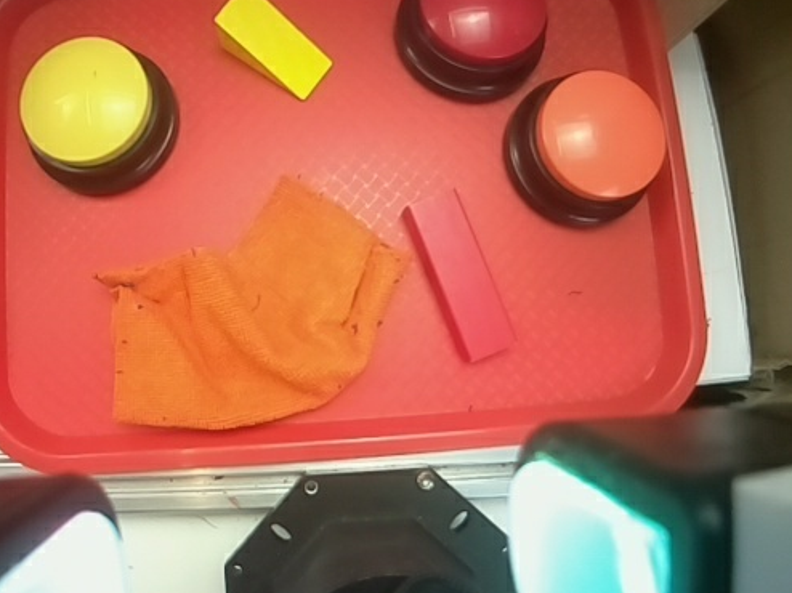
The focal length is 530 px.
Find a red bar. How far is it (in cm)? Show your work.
Pixel: (460, 271)
Edges: (428, 201), (492, 354)
Size in the image = √((492 - 428)² + (354 - 201)²) = 166 px
True size ≈ 9.2 cm
Distance from the camera = focal length · true size / size in the image = 530 · 9.2 / 166 = 29.4 cm
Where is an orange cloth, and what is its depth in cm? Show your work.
Pixel: (249, 311)
Edges: (113, 389), (390, 247)
Size in the image = √((390 - 113)² + (389 - 247)²) = 311 px
True size ≈ 16.9 cm
Distance from the camera = focal length · true size / size in the image = 530 · 16.9 / 311 = 28.8 cm
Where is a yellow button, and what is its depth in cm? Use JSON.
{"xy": [85, 103], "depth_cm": 26.8}
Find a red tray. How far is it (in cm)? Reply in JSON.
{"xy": [594, 359], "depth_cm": 29.9}
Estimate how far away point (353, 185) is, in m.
0.30
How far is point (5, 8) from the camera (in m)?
0.30
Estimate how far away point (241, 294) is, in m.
0.28
